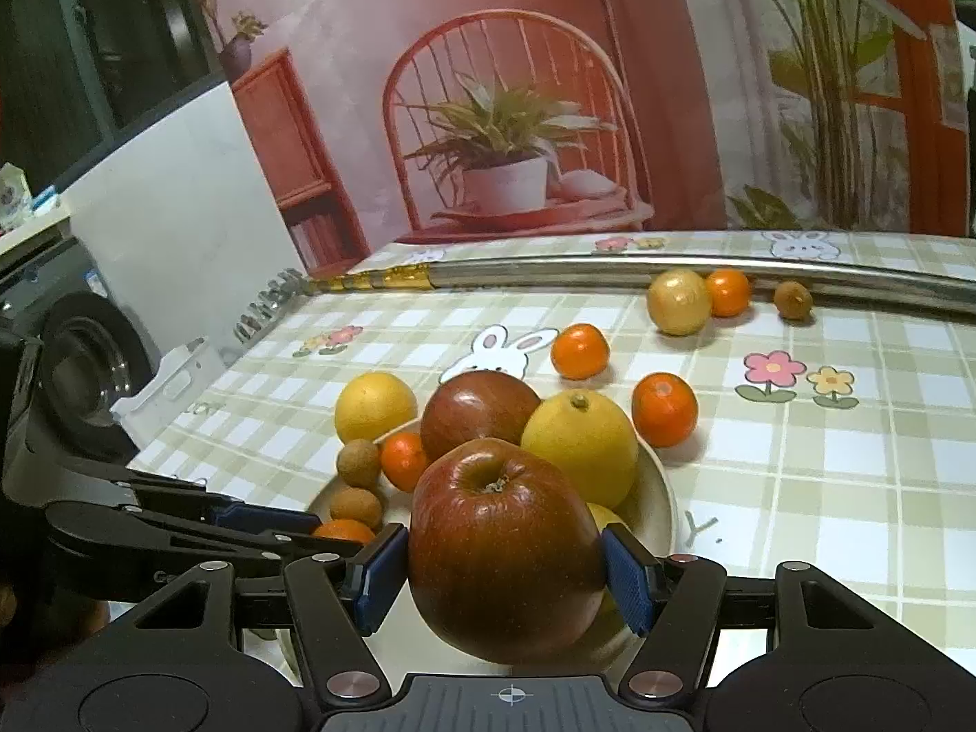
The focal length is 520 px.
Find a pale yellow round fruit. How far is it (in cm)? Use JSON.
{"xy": [378, 402], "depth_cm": 30.5}
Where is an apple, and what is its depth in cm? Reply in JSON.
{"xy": [504, 549], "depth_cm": 11.4}
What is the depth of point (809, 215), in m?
0.587
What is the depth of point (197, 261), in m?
1.267
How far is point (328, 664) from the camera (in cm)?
6.1
